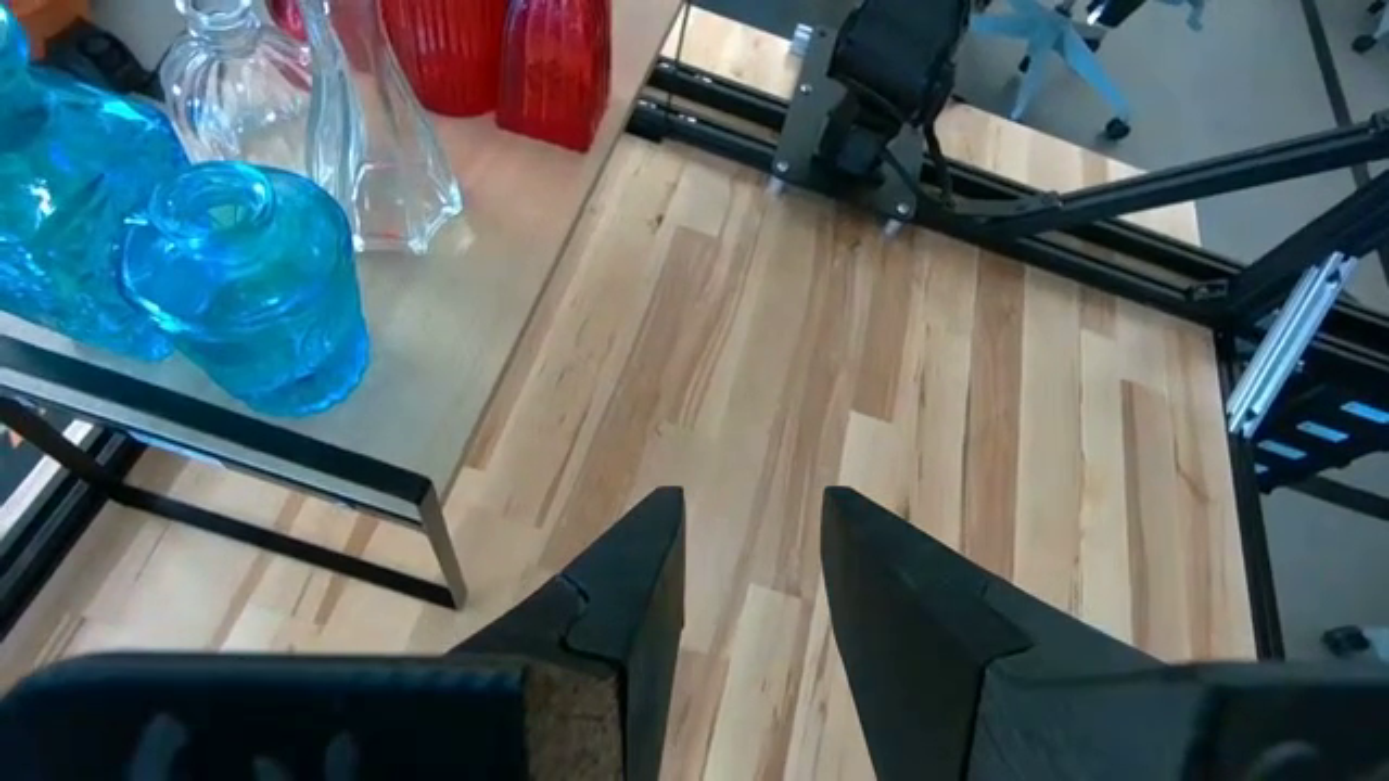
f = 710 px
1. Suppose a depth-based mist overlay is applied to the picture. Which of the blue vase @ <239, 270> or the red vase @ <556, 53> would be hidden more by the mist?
The red vase
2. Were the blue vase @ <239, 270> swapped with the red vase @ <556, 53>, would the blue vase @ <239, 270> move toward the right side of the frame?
Yes
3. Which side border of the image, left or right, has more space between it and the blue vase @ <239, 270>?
Right
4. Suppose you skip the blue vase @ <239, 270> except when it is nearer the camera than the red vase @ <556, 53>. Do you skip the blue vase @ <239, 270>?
No
